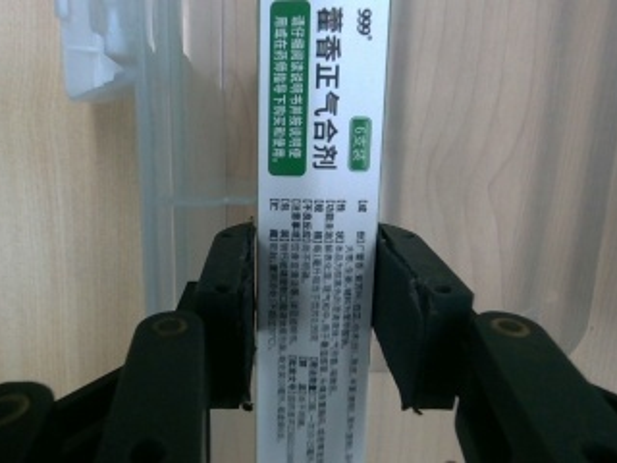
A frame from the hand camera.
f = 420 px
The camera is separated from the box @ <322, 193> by 9 cm.
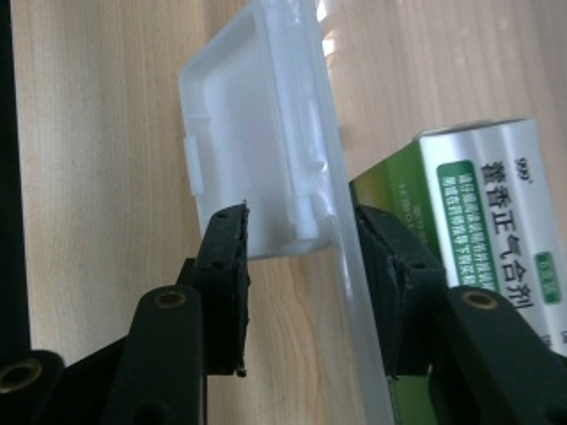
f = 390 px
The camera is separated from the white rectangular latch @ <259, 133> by 11 cm.
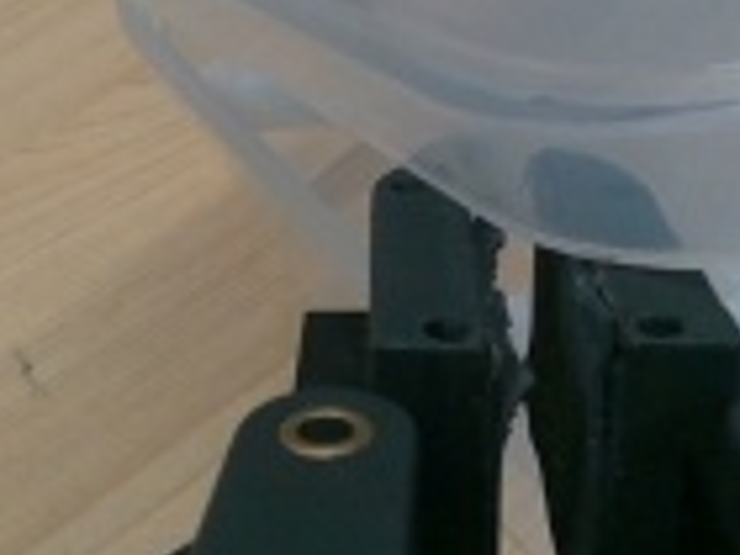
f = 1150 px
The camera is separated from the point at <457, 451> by 8 cm.
